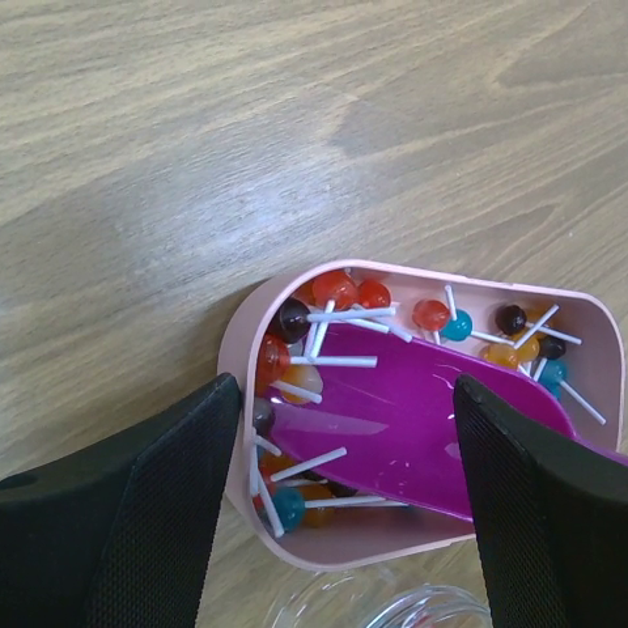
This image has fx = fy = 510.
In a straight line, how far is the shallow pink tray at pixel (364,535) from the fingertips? 7.4 cm away.
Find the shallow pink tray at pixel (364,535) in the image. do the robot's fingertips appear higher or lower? The robot's fingertips are higher in the image.
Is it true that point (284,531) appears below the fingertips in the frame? Yes.
